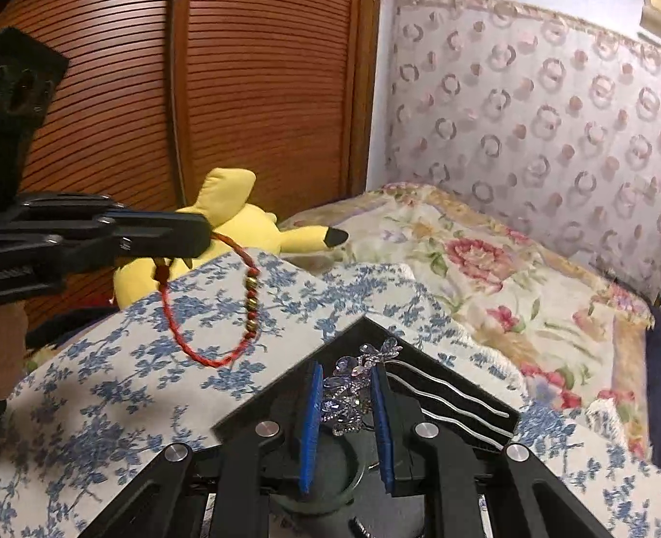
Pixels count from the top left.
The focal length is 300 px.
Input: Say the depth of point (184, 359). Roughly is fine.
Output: roughly 24cm
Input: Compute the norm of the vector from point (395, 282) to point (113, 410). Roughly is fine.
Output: roughly 58cm
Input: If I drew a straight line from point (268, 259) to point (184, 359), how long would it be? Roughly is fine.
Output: roughly 17cm
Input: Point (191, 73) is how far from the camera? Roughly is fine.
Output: roughly 60cm
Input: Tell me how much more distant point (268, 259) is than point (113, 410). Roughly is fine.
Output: roughly 19cm
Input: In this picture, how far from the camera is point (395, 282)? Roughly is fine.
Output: roughly 65cm
